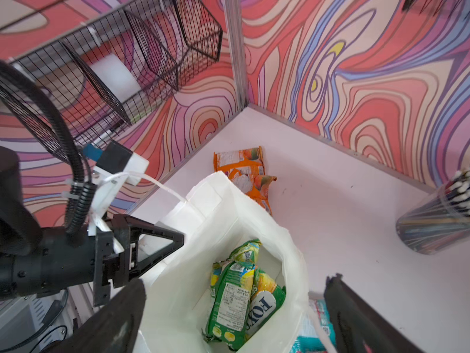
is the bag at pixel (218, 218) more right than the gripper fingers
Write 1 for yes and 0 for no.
0
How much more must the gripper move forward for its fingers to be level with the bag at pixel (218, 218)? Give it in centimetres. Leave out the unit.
17.6
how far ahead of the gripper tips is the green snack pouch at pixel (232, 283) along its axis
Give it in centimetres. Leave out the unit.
14.9
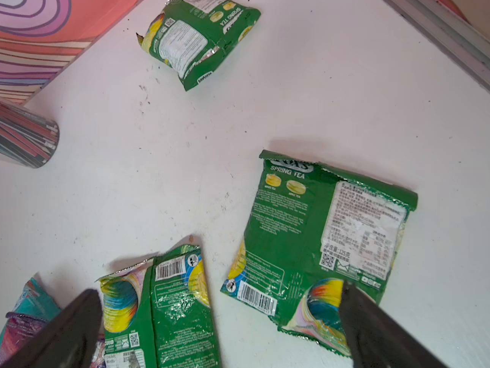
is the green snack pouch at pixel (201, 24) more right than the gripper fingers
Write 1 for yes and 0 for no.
0
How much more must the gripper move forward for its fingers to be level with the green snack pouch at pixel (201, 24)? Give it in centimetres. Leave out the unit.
30.1
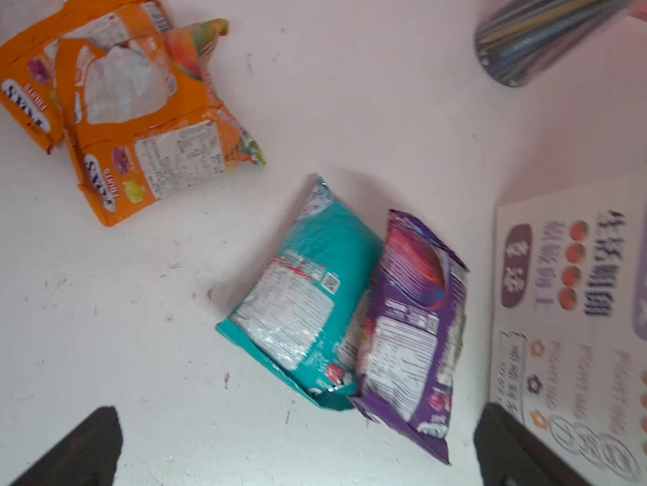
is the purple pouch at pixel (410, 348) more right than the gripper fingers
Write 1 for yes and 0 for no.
1
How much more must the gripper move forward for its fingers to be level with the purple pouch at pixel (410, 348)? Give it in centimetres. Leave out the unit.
12.7
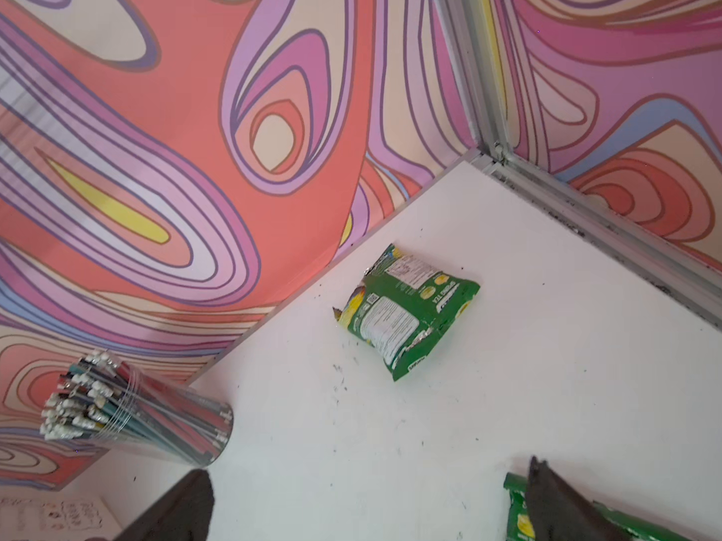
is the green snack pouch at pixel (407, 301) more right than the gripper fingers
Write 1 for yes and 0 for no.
1
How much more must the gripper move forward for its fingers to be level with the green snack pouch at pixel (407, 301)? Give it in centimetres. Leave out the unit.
26.7
